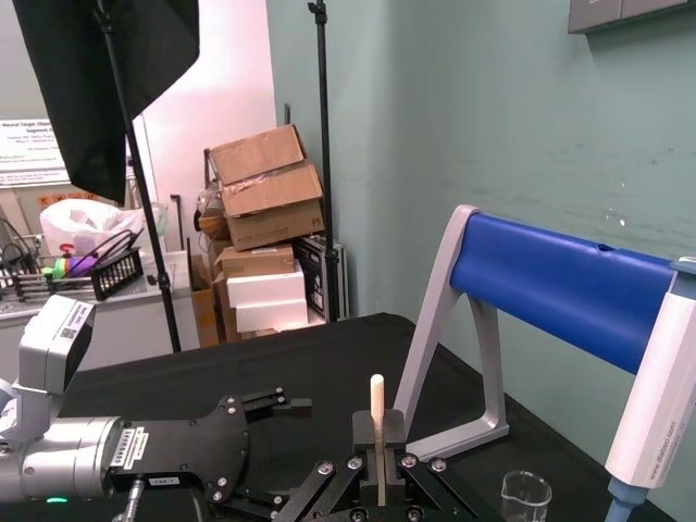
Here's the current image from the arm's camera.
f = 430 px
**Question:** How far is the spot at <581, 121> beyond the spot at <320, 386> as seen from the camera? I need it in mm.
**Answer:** 107

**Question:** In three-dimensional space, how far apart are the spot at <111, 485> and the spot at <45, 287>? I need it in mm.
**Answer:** 1021

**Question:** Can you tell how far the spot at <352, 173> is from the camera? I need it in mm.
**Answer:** 1605

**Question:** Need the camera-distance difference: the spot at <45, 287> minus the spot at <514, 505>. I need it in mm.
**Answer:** 754

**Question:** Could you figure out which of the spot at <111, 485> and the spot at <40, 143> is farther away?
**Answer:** spot at <40, 143>

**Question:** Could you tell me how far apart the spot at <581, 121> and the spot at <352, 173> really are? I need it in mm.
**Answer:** 977

